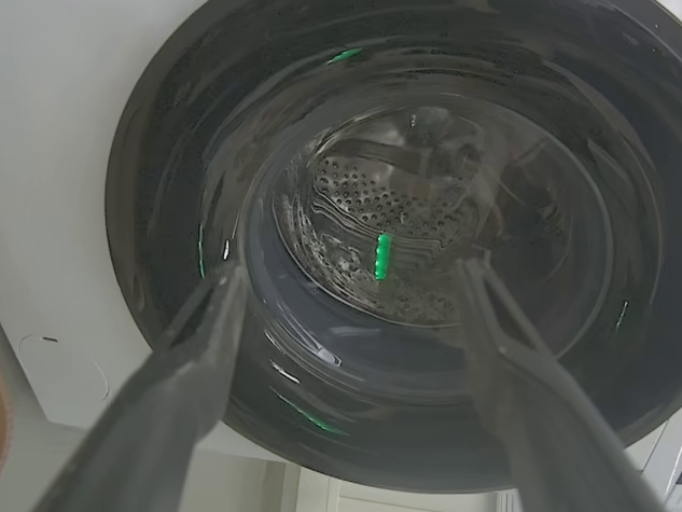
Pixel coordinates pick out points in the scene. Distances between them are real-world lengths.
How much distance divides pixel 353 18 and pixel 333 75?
0.042 metres

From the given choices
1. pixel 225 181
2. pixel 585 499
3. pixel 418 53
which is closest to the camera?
pixel 585 499

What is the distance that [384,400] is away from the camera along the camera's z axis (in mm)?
538

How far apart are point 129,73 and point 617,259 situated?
16.06 inches

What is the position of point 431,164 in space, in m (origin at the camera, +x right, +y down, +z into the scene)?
(0.078, -0.078, 0.448)

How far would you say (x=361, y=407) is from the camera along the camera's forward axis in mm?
535

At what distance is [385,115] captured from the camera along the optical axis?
398mm

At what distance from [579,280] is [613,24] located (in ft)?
0.709

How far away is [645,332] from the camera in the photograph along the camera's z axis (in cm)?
41.7

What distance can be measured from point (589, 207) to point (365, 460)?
1.071 ft

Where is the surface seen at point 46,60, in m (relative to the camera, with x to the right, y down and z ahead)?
(-0.237, -0.157, 0.427)

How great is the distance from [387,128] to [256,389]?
28.3cm

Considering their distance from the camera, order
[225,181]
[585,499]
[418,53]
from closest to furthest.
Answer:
[585,499]
[418,53]
[225,181]

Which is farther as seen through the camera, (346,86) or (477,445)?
(477,445)

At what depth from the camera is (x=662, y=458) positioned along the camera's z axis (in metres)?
0.549

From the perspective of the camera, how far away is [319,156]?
0.447 meters

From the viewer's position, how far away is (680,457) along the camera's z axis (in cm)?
55.0

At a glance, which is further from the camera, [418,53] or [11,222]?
[11,222]

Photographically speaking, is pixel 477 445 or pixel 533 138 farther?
pixel 477 445

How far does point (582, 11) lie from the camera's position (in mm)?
300

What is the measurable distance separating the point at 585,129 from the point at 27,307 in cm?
58.1

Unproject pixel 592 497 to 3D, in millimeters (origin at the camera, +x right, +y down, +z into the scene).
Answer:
(30, 29, 62)

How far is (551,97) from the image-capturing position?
0.339m
